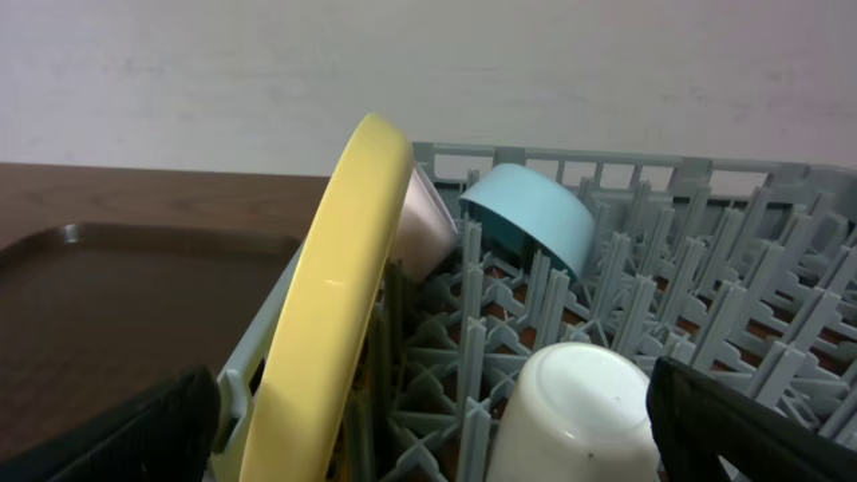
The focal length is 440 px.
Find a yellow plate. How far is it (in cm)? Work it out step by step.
Pixel: (319, 334)
Edges: (289, 291), (369, 314)
Size in pixels = √((369 - 289)² + (314 - 291)²) = 83 px
Actual size ≈ 2.5 cm
Depth = focal length × actual size / size in pixels = 440 × 2.5 / 83 = 13.3 cm
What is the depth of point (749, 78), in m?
0.538
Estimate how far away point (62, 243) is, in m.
0.452
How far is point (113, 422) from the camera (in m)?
0.067
